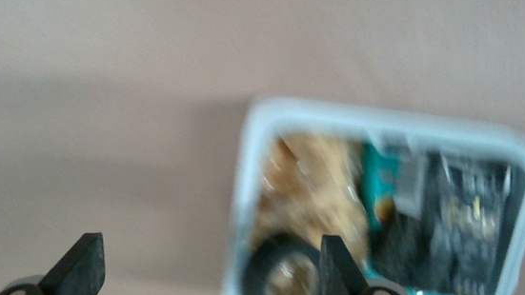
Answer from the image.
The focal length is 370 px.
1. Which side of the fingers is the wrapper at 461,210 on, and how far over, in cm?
It comes to 11.8cm to the right.
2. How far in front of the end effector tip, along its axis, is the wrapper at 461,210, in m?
0.012m from the fingertips.
